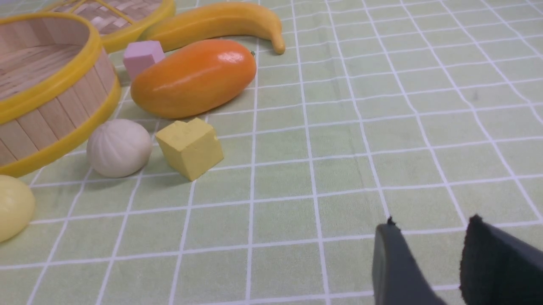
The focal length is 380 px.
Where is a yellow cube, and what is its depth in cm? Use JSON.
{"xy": [187, 140], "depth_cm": 29.5}
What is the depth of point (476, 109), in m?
0.335
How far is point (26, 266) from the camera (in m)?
0.270
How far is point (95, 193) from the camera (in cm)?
31.4
